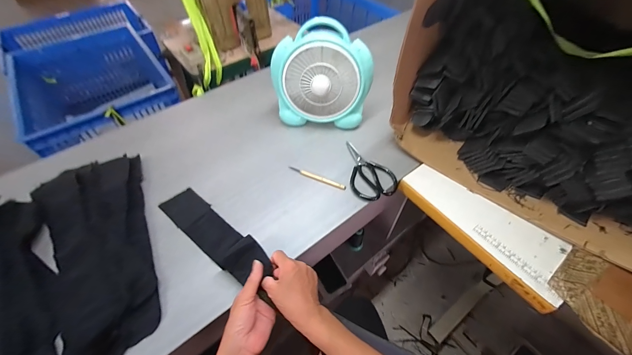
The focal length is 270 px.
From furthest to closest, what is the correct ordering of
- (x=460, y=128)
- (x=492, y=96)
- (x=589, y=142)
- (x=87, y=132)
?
(x=87, y=132) → (x=460, y=128) → (x=492, y=96) → (x=589, y=142)

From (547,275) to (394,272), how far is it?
777mm

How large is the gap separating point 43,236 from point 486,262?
86.4 cm

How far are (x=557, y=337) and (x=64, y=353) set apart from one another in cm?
154.7

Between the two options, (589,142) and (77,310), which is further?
(589,142)

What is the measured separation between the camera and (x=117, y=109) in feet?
3.727

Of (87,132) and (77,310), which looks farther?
(87,132)

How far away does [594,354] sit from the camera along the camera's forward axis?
3.283 feet

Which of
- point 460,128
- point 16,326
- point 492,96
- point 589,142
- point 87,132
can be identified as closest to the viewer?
point 16,326

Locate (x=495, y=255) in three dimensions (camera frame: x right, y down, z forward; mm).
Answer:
(347, 151, 531)

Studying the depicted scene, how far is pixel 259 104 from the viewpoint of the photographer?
0.785m

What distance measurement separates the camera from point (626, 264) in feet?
1.595

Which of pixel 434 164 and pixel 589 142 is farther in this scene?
pixel 434 164

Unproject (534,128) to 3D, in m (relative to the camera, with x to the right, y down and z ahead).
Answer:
(0.429, -0.097, 0.539)

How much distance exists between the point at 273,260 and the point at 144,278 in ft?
0.752

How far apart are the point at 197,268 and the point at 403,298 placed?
954 mm

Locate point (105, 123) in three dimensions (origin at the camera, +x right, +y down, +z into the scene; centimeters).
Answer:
(-88.2, -22.6, 114.9)

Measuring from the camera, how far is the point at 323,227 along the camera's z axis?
575 millimetres

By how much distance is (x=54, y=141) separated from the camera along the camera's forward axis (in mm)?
1083

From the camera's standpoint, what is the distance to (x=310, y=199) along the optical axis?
2.023 ft

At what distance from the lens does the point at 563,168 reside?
1.722 ft

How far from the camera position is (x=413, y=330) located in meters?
1.098

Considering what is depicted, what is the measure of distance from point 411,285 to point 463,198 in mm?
743
